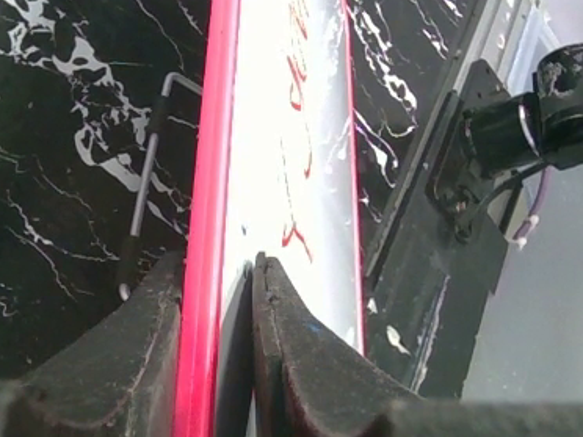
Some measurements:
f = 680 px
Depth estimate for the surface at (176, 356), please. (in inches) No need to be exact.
4 inches.
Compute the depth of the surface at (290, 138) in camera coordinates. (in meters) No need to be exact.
0.20 meters.
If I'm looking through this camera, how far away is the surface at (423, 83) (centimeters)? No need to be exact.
61 centimeters.
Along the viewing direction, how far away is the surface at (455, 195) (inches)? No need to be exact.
23 inches.
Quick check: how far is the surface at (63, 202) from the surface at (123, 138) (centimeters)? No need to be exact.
5 centimeters.
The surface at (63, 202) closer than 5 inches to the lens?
Nope.
